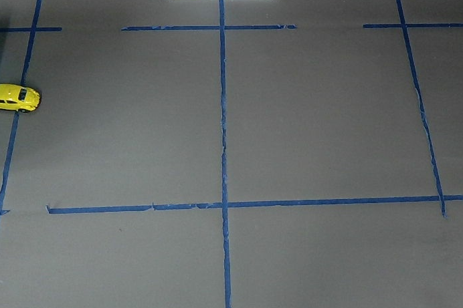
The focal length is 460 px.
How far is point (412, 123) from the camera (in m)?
0.92
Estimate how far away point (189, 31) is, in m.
0.98
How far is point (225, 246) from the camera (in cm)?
80.6
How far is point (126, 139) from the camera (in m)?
0.88
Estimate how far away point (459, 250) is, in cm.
81.6
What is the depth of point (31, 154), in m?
0.85
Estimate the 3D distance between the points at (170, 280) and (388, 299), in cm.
36.9
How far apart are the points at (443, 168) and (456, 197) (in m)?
0.06
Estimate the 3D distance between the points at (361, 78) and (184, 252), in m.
0.50
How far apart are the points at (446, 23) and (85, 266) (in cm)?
89.0
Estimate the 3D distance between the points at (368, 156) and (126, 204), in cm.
46.1
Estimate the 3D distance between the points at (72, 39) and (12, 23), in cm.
13.3
